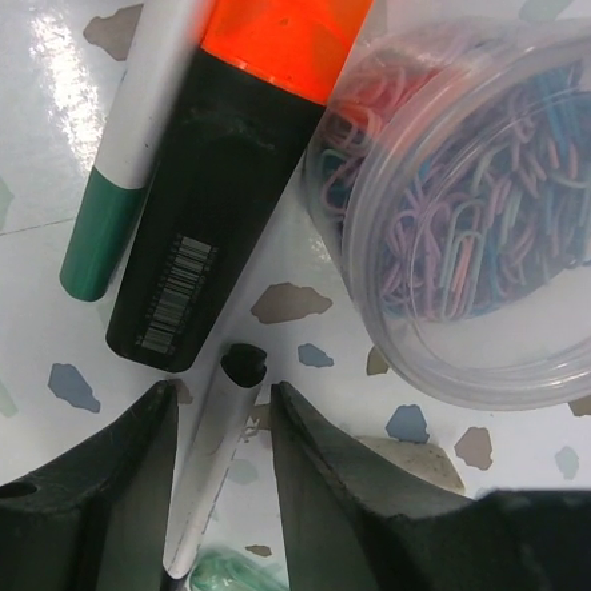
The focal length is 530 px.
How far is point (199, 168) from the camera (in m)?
0.106
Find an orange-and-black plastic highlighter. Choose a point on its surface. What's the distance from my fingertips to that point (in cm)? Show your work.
Where the fingertips would meet: pixel (221, 391), depth ≈ 14.9 cm
Orange-and-black plastic highlighter: pixel (267, 60), depth ≈ 9.5 cm
Forward = object depth - fingertip depth = 9.5 - 14.9 = -5.4 cm
Right of the fingertips ≈ 0.9 cm
Down from the fingertips ≈ -6.7 cm
Straight-line distance = √(forward² + right² + down²) = √((-5.4)² + 0.9² + (-6.7)²) = 8.7 cm
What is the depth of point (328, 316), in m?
0.143
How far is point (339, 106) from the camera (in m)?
0.105
